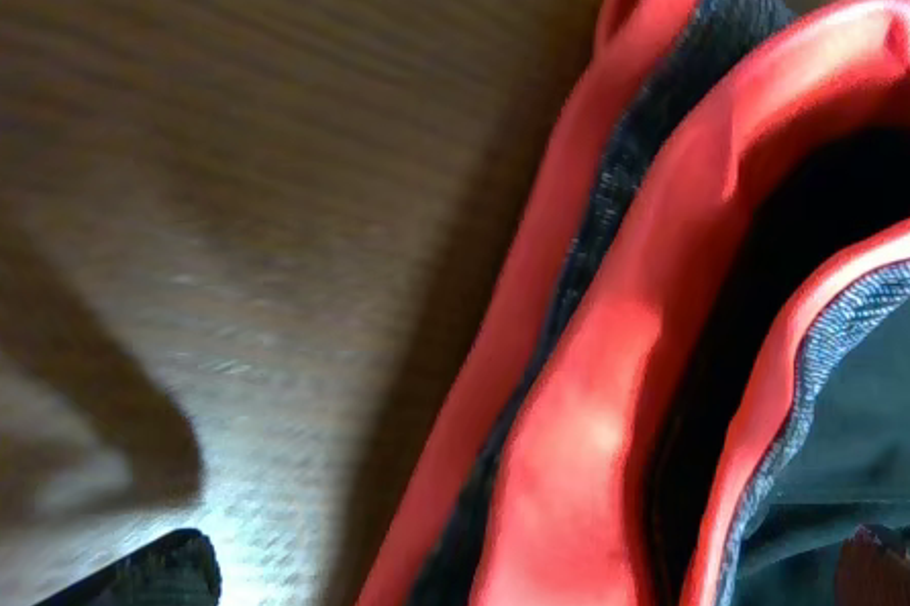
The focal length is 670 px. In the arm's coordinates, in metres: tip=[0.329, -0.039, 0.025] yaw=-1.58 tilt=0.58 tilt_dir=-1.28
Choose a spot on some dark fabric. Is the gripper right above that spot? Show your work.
Dark fabric: at (739, 13)
Going straight down, the gripper lands at: (517, 556)
Offset right in the image ≈ 0.044 m
Offset up in the image ≈ 0.076 m
Image right, in the arm's axes = (cos(yaw), sin(yaw)) = (cos(-1.58), sin(-1.58)) = (-0.009, -1.000)
Image up, in the arm's axes = (-sin(yaw), cos(yaw)) = (1.000, -0.009)
Move = offset right × image right + offset up × image up = 0.044 × (-0.009, -1.000) + 0.076 × (1.000, -0.009) = (0.076, -0.045) m
New position = tip + move = (0.329, -0.039) + (0.076, -0.045) = (0.405, -0.084) m
Distance to move = √(0.076² + (-0.045)²) = 0.088 m
Lined up (within 0.02 m)? 0.088 ≥ 0.02, so no
